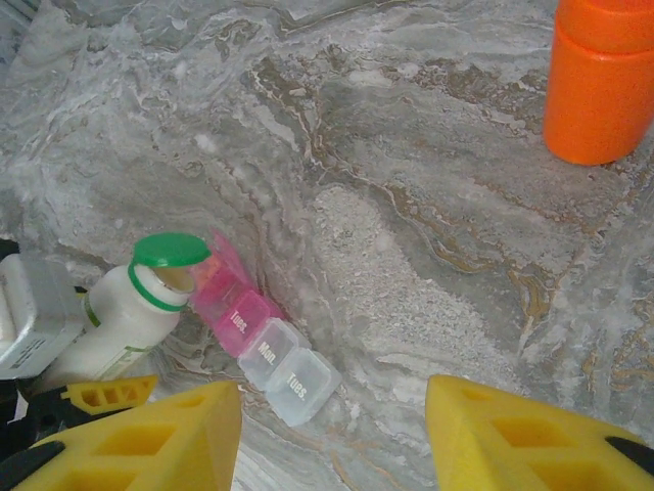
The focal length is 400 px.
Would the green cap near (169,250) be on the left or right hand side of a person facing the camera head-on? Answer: right
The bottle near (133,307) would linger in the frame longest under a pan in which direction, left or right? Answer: left
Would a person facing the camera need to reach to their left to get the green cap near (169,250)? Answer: no
